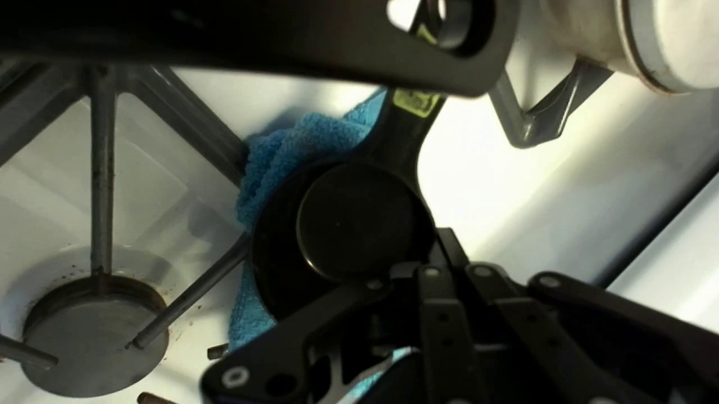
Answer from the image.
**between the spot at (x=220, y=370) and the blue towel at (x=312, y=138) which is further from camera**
The blue towel at (x=312, y=138).

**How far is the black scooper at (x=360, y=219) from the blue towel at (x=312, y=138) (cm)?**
Roughly 5.1 centimetres.

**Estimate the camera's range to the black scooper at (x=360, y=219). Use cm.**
Roughly 17.3 centimetres.

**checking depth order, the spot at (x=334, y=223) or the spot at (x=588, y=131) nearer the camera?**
The spot at (x=334, y=223).

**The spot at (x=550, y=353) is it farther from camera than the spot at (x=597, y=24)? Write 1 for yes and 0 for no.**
0

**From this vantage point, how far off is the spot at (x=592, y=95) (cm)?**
Roughly 31.7 centimetres.

